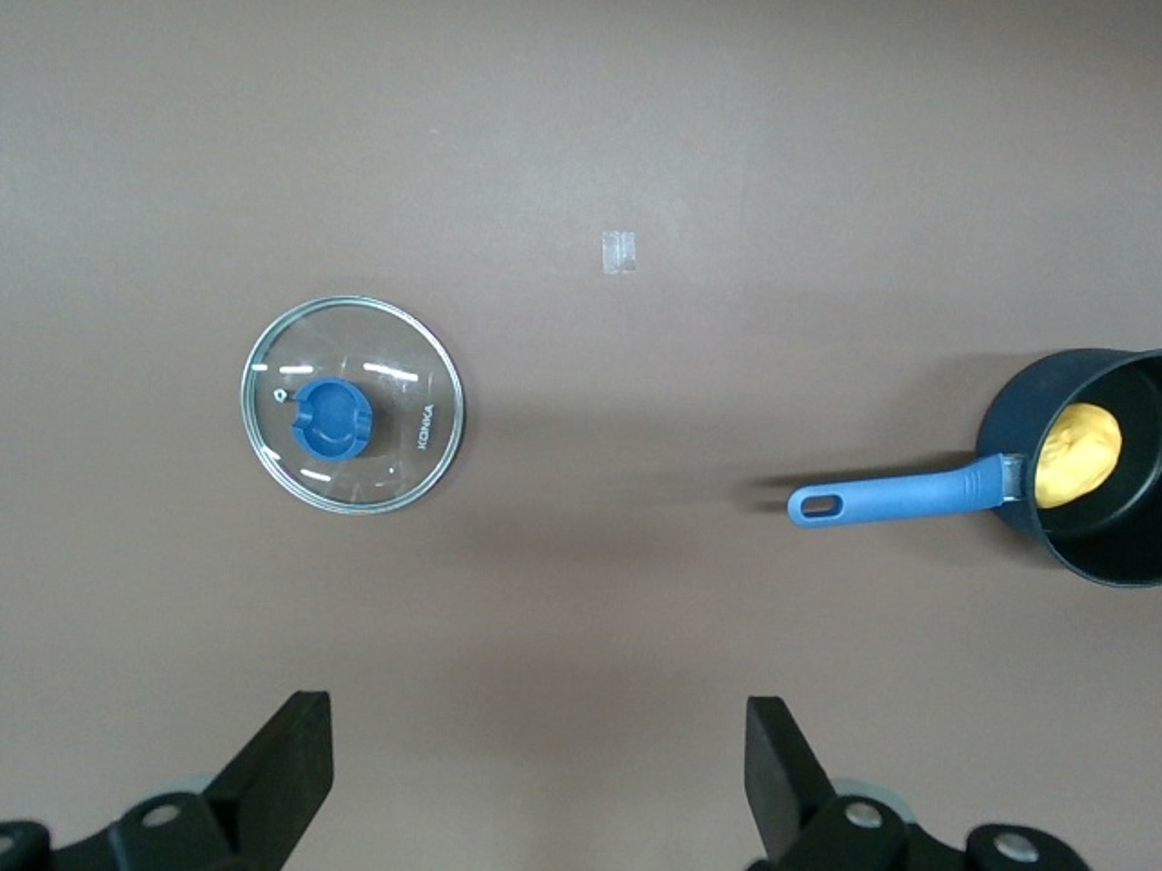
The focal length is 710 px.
Which way does the potato at column 1083, row 445 travel if it's shoved inward, toward the photo's middle, left or right?
Left.
If the potato at column 1083, row 445 and the round blue knob at column 333, row 425 traded places, would the round blue knob at column 333, row 425 then be on the left or right of the potato at column 1083, row 445 in the photo?
Right.
Should the operator aim the camera further right or left to frame the round blue knob at column 333, row 425 in the middle?
Left.
